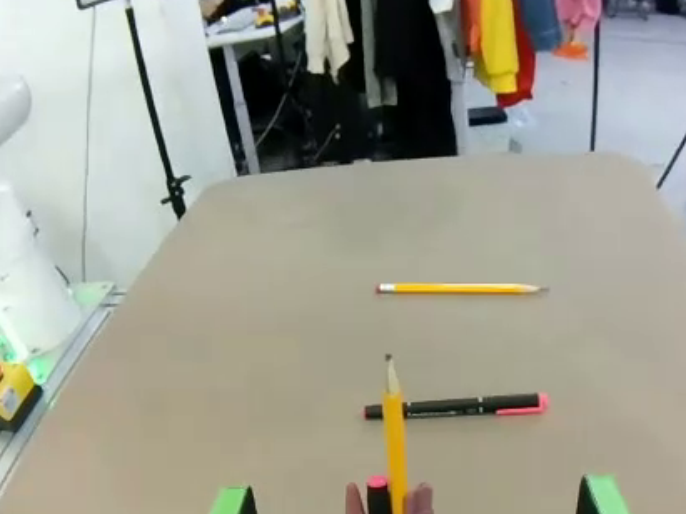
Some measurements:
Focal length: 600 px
> Is the camera more than 20 inches away from the standing pencil seen at 394,443? (yes/no)
no
> Of the two, the point at 257,409 and the point at 242,25, which one is farther back?
the point at 242,25
> I'd like to know which is nearer the camera: the point at 615,14 or the point at 481,463.
the point at 481,463
> camera to the point at 593,244 distance pls
I need it in inches. A rough figure will do. Write numbers in words.
twenty-three inches
> Give the depth of the point at 85,206 relative to the camera. I need it in inches. A rough figure will do. Write numbers in words.
sixty-five inches
> Find the distance between the point at 55,10 and the camera. I need it in inches. A rough figure will do. Write numbers in words.
fifty-five inches
